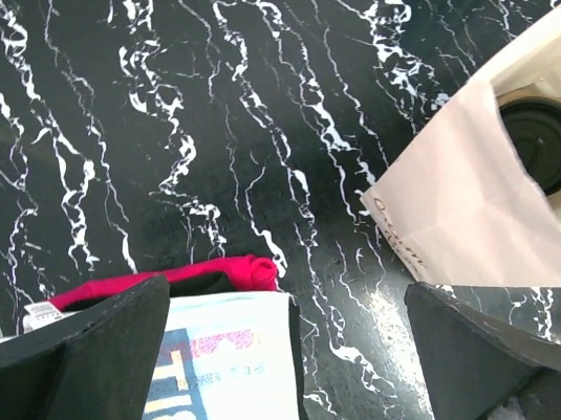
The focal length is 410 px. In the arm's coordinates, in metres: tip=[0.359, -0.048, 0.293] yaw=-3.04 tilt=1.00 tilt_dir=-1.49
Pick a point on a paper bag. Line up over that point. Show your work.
Paper bag: pixel (457, 206)
Spot straight below the gripper: (281, 289)
Offset right in the image ≈ 0.105 m
Offset up in the image ≈ 0.052 m
Image right, in the arm's axes = (cos(yaw), sin(yaw)) = (cos(-3.04), sin(-3.04)) = (-0.995, -0.101)
Image up, in the arm's axes = (-sin(yaw), cos(yaw)) = (0.101, -0.995)
Move = offset right × image right + offset up × image up = 0.105 × (-0.995, -0.101) + 0.052 × (0.101, -0.995) = (-0.099, -0.062) m
Target = tip + move = (0.359, -0.048) + (-0.099, -0.062) = (0.260, -0.110) m
Length of the move = √((-0.099)² + (-0.062)²) = 0.117 m
Lined up already (within 0.02 m)? 0.117 ≥ 0.02, so no
